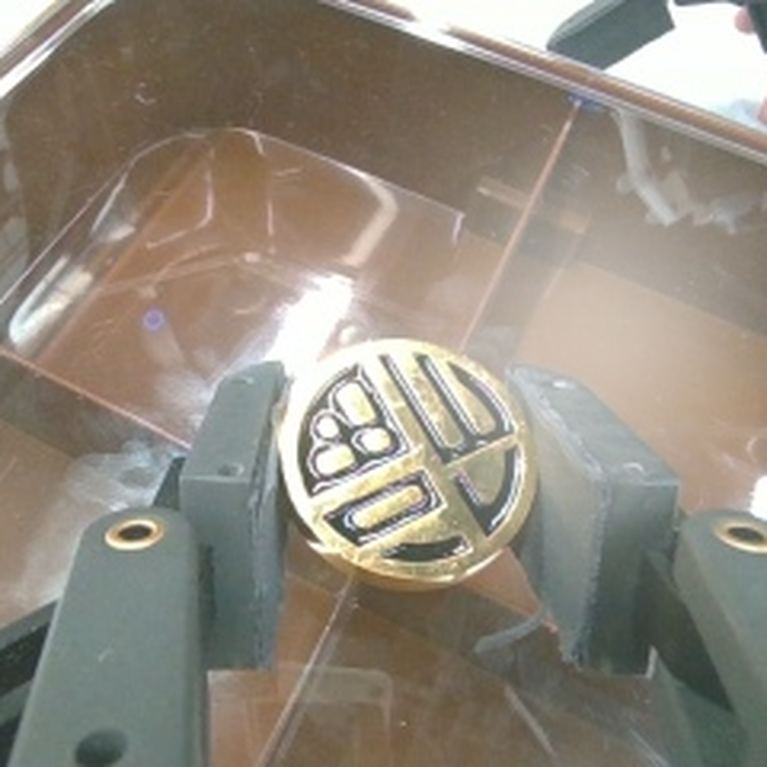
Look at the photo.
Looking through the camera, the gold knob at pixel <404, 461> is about 89 mm away.
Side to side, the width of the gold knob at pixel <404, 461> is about 34 mm.
